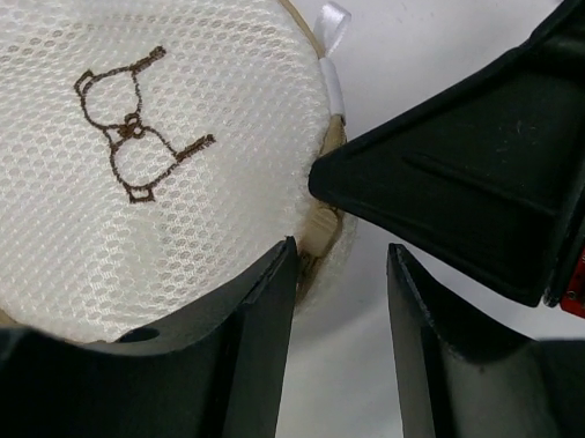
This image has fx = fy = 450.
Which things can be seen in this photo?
A white mesh bag with a brown bra design and beige trim, black gripper fingers, a bit of red at the right edge, and a pale surface.

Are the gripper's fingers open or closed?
Open

find the forward offset of the bra symbol at (135, 125) from the fingertips along the tool axis
4.1 cm

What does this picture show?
Black gripper fingers are positioned around the beige-trimmed edge of a white mesh bag with a brown bra outline on it, above a pale surface.

How far sideways must you move the gripper to be aligned with the laundry bag at (60, 207)?
left by 9.9 cm

to reach the bra symbol at (135, 125) do the jaws go right?
no

